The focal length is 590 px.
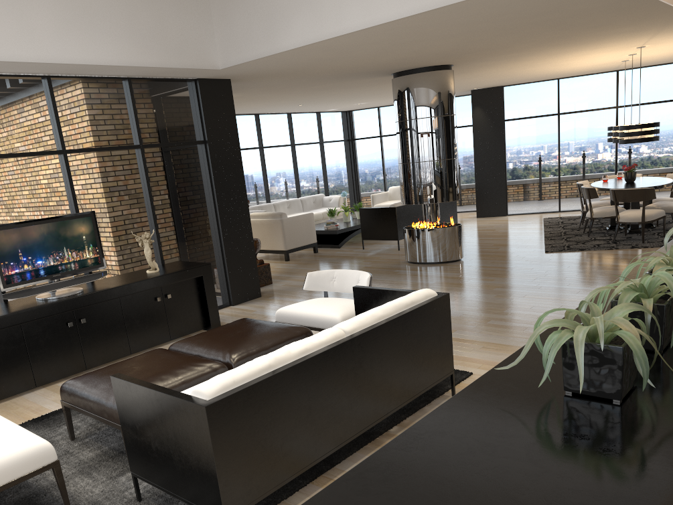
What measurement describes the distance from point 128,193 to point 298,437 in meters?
4.45

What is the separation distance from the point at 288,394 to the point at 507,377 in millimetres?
1440

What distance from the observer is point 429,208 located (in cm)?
881

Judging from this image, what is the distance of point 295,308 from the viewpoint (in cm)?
524

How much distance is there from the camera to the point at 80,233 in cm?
561

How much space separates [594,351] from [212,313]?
5376 mm

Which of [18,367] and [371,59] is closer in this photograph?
[18,367]

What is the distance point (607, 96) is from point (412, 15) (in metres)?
8.85

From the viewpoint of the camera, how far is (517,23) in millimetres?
5878

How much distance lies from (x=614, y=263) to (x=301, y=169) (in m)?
8.14

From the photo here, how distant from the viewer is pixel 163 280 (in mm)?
5938

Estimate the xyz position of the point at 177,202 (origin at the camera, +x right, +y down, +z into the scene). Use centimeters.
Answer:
(-185, -58, 698)

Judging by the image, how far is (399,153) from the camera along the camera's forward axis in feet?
28.9

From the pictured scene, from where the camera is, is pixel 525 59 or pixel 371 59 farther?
pixel 525 59

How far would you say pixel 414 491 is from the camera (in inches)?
44.3

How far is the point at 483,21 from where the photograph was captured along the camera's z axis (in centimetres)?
558

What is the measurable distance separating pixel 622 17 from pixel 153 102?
4973 millimetres

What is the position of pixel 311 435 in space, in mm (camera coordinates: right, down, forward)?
(-131, 941, 2969)

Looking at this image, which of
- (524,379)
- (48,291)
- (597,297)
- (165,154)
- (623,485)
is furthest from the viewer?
(165,154)

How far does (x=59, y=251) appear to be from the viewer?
5464 millimetres

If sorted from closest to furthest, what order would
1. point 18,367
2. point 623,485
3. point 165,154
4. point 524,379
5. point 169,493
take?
1. point 623,485
2. point 524,379
3. point 169,493
4. point 18,367
5. point 165,154

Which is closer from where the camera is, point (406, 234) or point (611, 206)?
point (406, 234)

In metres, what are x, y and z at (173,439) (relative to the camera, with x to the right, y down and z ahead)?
(-0.77, 0.87, 2.71)
